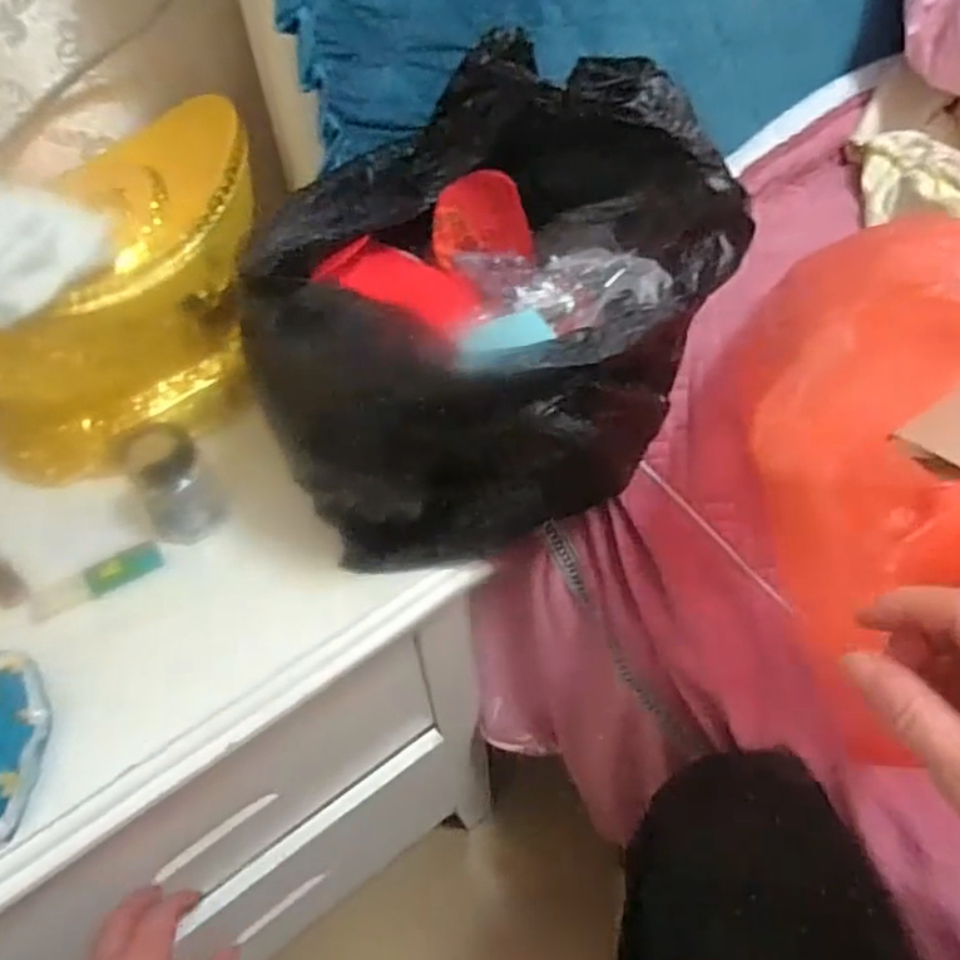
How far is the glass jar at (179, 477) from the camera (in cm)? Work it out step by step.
Opposite edges: (143, 428), (197, 542)
Physical size: about 8.6 cm
Size in the image = sqrt((197 - 143)^2 + (542 - 428)^2) = 126 px
Focal length: about 750 px
Depth = focal length * physical size / size in the image = 750 * 8.6 / 126 = 51.2 cm
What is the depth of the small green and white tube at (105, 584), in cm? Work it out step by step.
Opposite edges: (30, 612), (160, 550)
Physical size: about 9.6 cm
Size in the image = sqrt((160 - 30)^2 + (612 - 550)^2) = 144 px
Depth = focal length * physical size / size in the image = 750 * 9.6 / 144 = 50.0 cm
